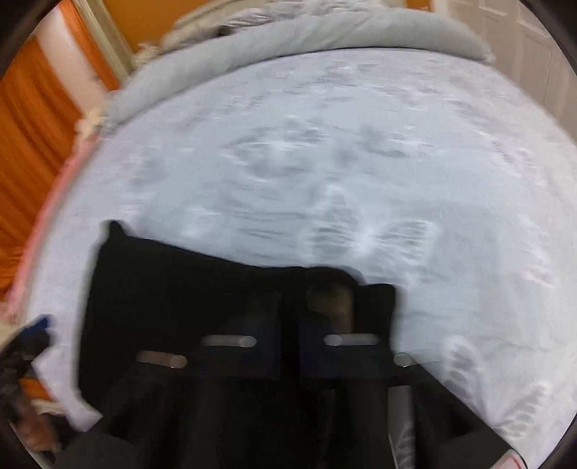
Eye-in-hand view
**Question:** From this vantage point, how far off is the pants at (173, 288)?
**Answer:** 7 in

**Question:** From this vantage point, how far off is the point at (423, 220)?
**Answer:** 7 in

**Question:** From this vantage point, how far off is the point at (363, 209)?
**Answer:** 8 in

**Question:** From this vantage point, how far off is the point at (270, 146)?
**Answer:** 11 in

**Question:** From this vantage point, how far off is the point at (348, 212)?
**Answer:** 8 in

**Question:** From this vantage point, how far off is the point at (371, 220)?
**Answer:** 7 in

